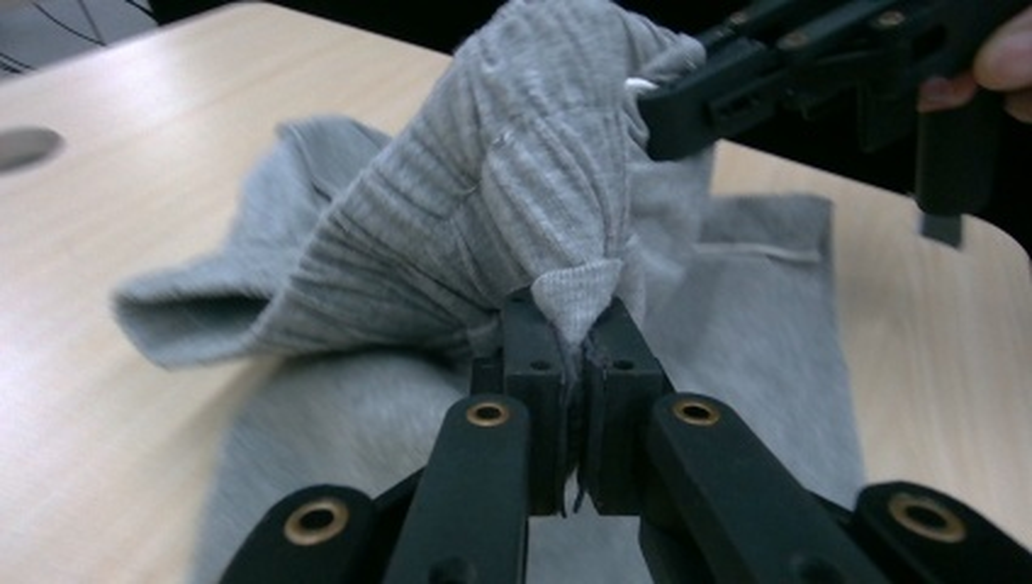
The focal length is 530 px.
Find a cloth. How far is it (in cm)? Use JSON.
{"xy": [295, 298], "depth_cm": 16.1}
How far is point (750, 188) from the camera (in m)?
0.312
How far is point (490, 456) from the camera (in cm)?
6.0
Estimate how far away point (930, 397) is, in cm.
21.4
